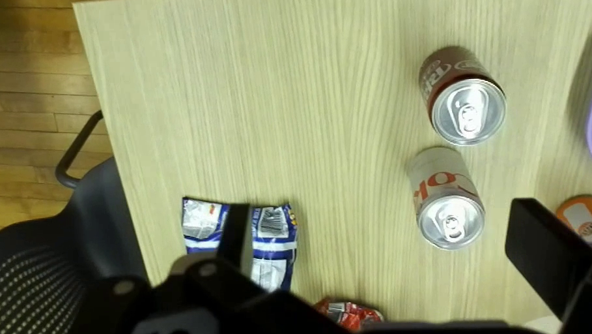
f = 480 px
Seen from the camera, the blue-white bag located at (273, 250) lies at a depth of 51.6 cm.
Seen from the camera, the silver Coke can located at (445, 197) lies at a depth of 39.6 cm.
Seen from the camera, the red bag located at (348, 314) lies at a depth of 57.0 cm.
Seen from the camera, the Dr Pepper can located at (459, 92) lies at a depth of 35.5 cm.
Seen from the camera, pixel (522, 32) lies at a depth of 42.8 cm.
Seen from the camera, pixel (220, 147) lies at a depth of 52.0 cm.
